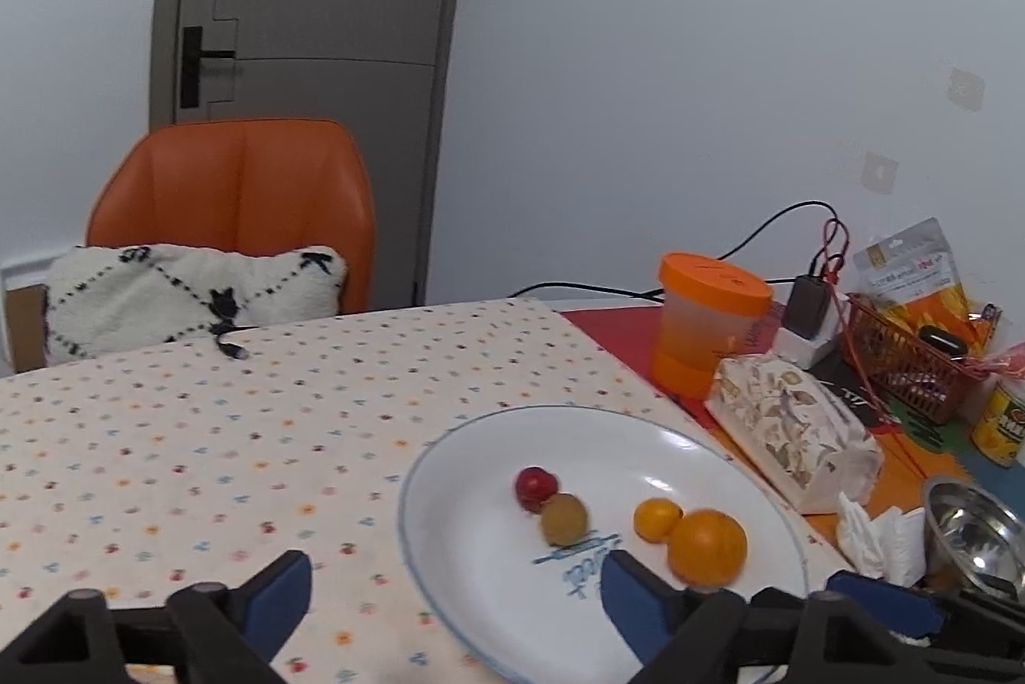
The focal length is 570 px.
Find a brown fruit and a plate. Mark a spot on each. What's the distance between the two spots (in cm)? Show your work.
Brown fruit: pixel (564, 516), depth: about 28.1 cm
Plate: pixel (522, 602), depth: about 25.8 cm
Gap across the image: about 4.4 cm
Depth gap = 28.1 - 25.8 = 2.3 cm
Distance = sqrt(gap across the image^2 + depth gap^2) = sqrt(4.4^2 + 2.3^2) = 5.0 cm
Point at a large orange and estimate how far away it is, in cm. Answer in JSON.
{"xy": [708, 543], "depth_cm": 25.7}
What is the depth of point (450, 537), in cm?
27.2
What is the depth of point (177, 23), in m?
1.077
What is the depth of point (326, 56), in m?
1.336
